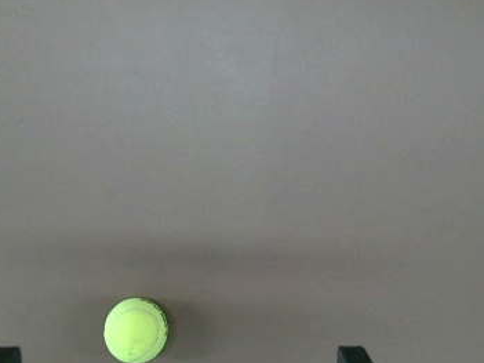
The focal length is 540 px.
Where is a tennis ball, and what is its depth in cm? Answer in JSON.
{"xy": [138, 331], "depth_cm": 54.7}
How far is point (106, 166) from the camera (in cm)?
59.0
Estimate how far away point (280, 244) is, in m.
0.591
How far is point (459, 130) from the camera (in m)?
0.586
